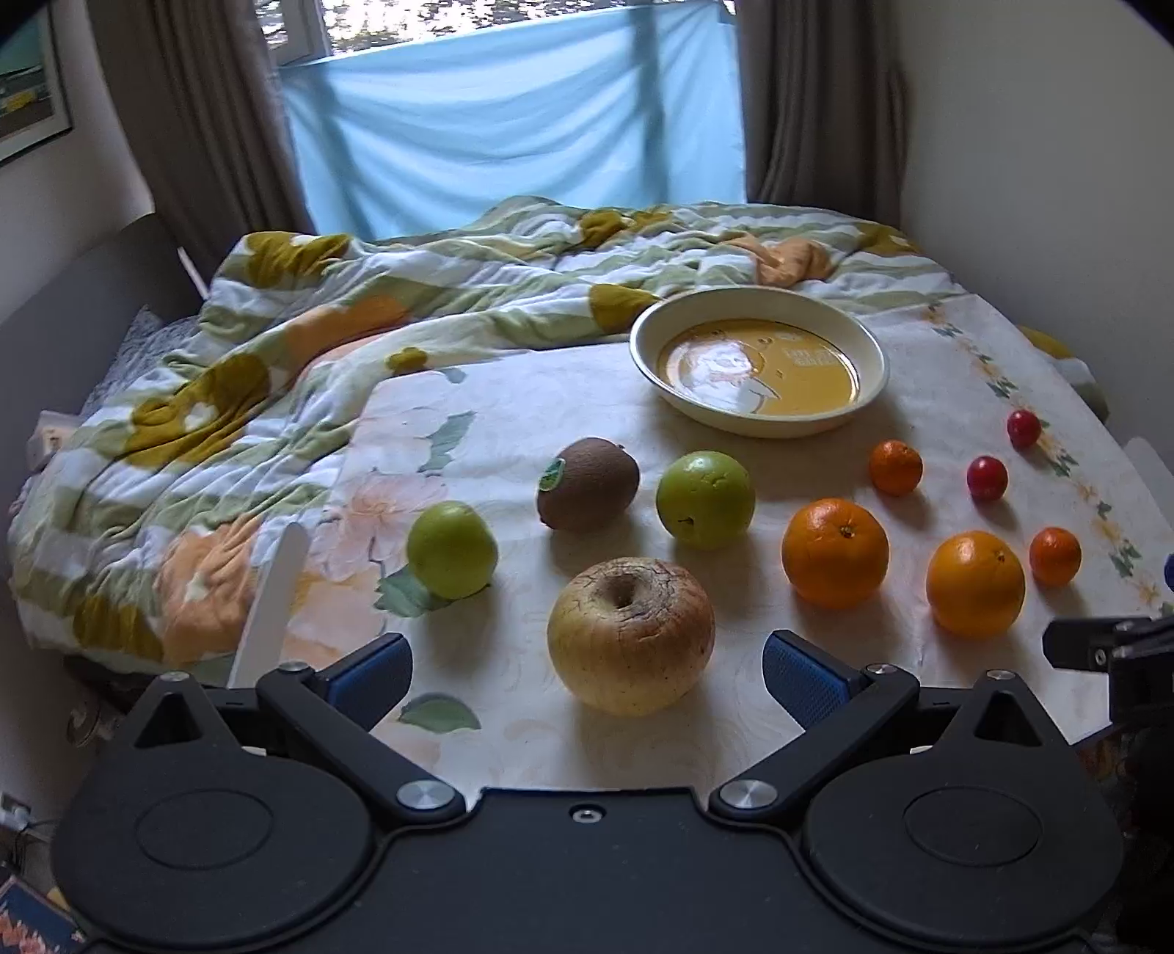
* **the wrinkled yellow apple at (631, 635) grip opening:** 2.7 in
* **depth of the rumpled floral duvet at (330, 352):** 33.0 in
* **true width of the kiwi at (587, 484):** 1.9 in
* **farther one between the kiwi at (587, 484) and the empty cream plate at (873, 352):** The empty cream plate
